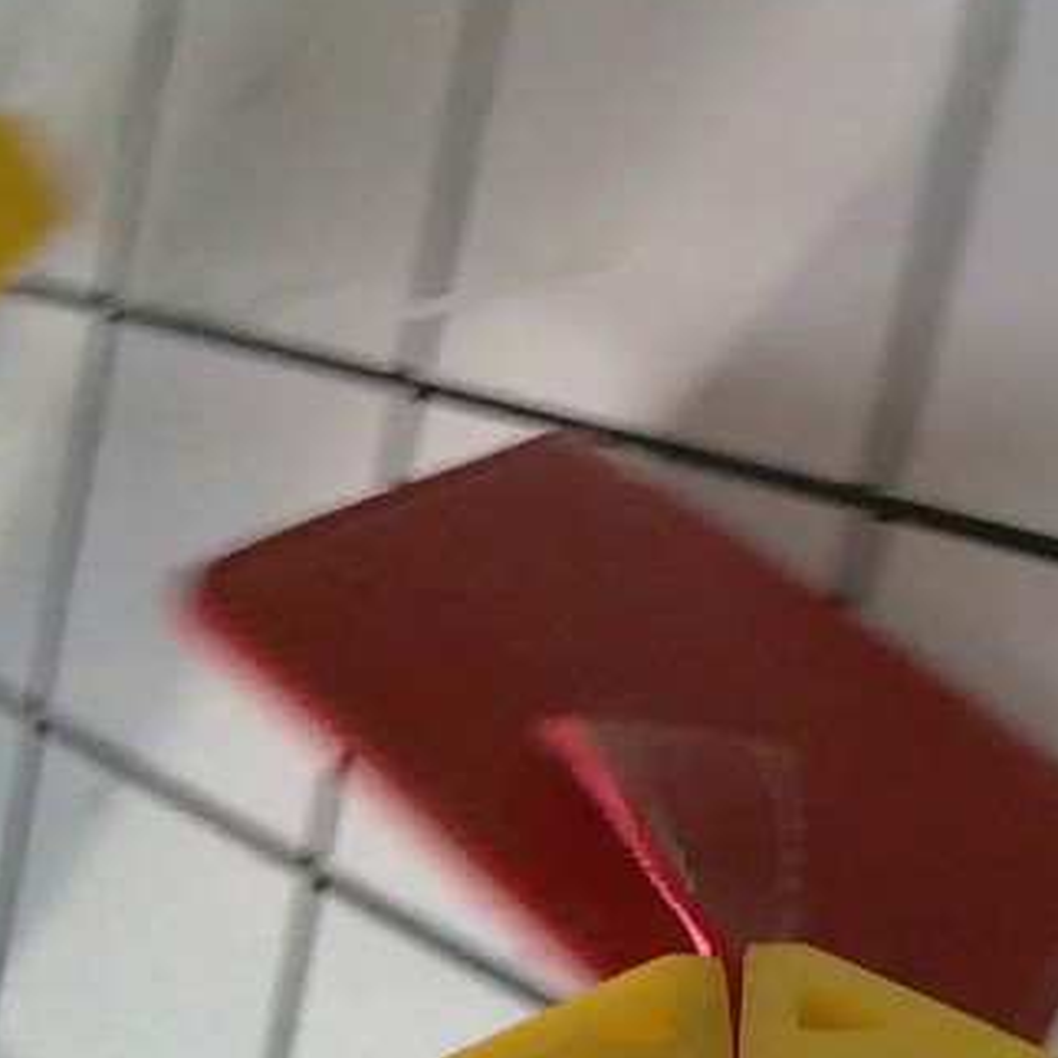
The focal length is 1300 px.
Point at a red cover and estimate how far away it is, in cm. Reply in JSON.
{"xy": [540, 642], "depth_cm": 15.2}
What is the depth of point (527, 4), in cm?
23.8
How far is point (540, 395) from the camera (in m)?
0.234
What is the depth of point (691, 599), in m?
0.173
